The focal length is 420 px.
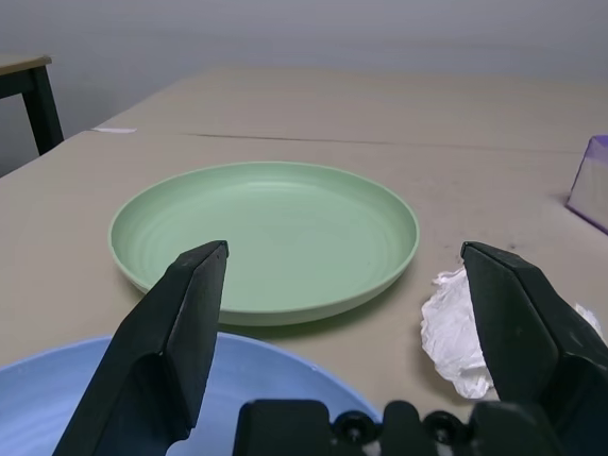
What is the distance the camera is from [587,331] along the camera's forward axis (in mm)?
79

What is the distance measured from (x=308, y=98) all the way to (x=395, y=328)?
581mm

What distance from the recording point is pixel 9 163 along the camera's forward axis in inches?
69.62

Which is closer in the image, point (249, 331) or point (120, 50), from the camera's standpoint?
point (249, 331)

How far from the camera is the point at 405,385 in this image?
0.184 m

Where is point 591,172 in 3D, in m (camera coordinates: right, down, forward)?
(0.228, -0.044, 0.322)

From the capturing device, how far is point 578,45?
103.3 centimetres

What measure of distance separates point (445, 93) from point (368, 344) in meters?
0.698

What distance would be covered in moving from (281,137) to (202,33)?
87.5 cm

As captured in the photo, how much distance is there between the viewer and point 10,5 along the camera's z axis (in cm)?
127.4

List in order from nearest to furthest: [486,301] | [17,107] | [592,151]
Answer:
[486,301] < [592,151] < [17,107]

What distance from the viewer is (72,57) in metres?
1.333

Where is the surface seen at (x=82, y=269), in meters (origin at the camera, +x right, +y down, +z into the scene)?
(-0.136, 0.025, 0.259)

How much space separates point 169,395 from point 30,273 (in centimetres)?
22.1

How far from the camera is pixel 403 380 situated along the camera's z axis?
0.613 feet

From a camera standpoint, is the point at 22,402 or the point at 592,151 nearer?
the point at 22,402

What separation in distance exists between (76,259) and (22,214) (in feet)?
0.308

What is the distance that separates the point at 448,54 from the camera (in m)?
1.098

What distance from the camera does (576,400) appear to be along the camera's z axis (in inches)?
2.95

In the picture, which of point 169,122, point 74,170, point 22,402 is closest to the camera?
point 22,402

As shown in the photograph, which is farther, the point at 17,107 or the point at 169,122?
the point at 17,107

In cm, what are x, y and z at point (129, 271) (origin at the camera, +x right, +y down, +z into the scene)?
(-8.8, 2.2, 21.3)

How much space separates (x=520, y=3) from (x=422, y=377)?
1.145 meters
